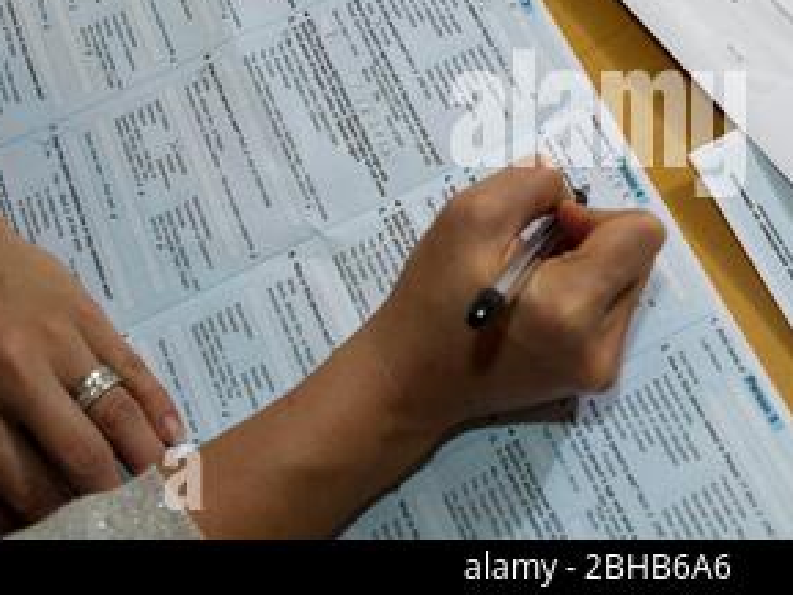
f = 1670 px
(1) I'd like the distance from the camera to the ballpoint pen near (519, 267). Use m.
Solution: 0.768
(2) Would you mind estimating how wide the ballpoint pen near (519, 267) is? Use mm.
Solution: 12
